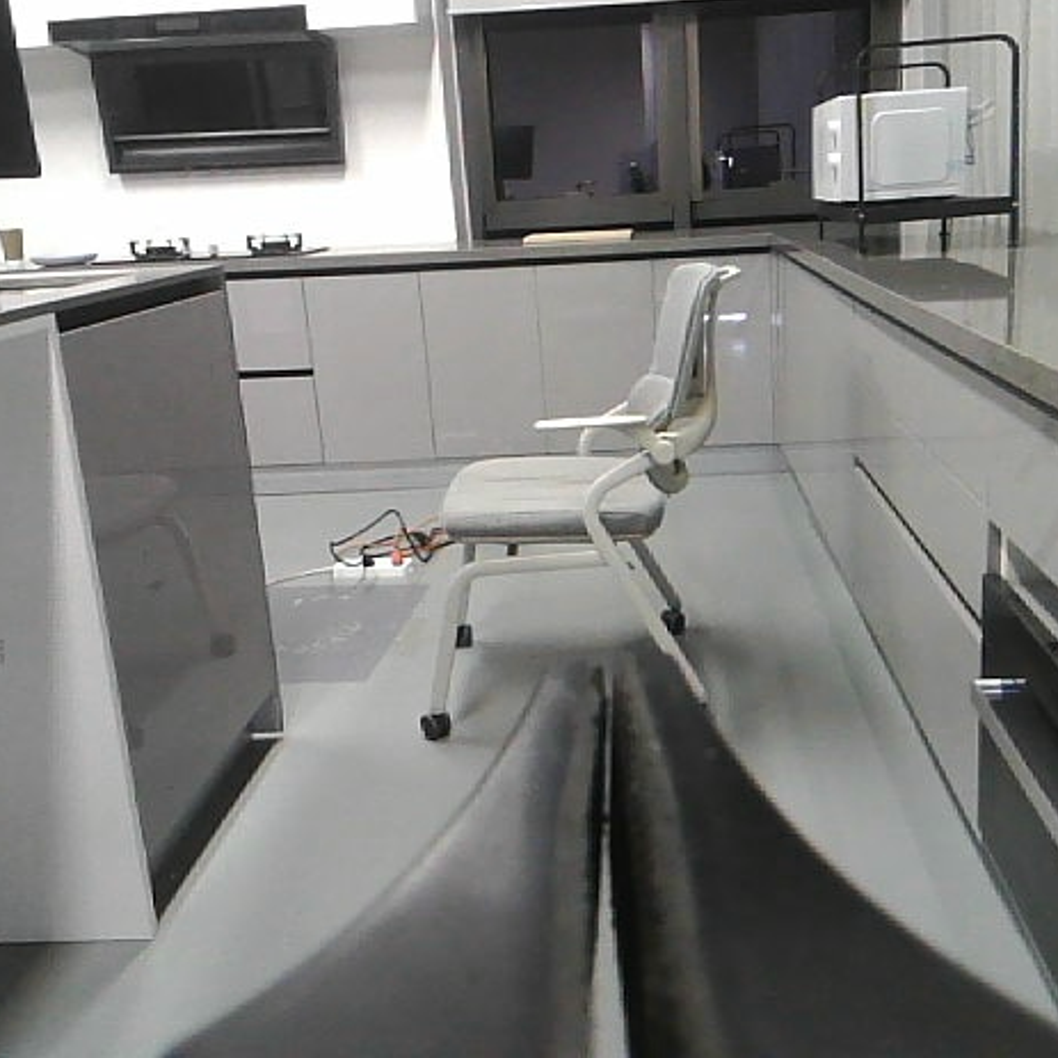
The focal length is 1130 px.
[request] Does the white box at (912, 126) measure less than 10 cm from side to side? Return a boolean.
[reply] False
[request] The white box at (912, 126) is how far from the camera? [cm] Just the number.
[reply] 261
